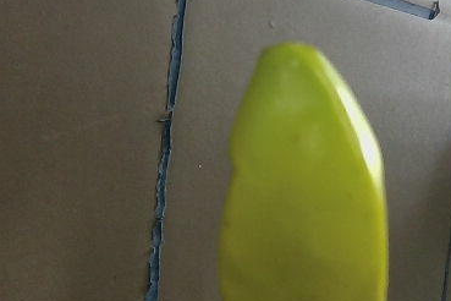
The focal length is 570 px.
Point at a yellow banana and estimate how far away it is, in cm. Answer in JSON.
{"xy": [303, 235], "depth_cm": 11.4}
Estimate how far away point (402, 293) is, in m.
0.561
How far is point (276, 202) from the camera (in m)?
0.118
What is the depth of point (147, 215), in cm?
34.0
